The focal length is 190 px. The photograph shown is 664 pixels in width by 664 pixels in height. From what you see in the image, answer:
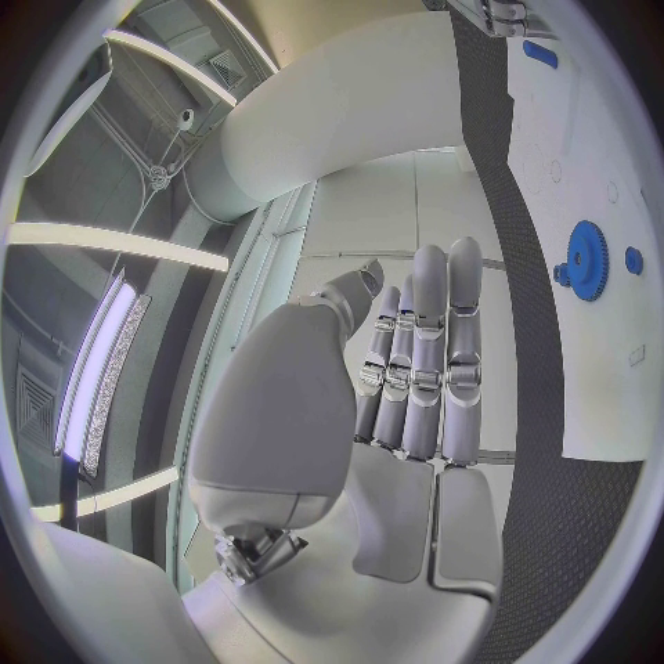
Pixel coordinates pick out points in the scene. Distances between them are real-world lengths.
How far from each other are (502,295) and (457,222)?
0.483 meters

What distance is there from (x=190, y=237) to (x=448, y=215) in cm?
217.6

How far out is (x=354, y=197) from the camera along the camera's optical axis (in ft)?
4.679

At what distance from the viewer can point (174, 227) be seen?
1246mm

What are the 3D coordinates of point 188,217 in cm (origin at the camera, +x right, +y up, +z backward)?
(-138.8, 88.0, -135.3)

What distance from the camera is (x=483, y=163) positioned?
302mm

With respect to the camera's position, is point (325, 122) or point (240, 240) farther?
point (240, 240)

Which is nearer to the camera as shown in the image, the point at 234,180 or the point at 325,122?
the point at 325,122

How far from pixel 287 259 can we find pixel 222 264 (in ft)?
2.316

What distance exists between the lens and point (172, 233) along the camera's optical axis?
1228 millimetres

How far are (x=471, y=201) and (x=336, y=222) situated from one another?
102.7cm

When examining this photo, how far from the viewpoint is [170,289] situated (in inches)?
48.99

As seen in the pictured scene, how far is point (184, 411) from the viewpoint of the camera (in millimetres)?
1158

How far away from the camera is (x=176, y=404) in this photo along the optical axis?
1.203 meters

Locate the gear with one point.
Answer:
(588, 260)

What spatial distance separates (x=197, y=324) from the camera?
1.430 metres

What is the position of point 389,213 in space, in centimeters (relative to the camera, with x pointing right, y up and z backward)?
(39.3, 69.4, -123.3)

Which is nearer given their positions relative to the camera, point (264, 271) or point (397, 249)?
point (397, 249)
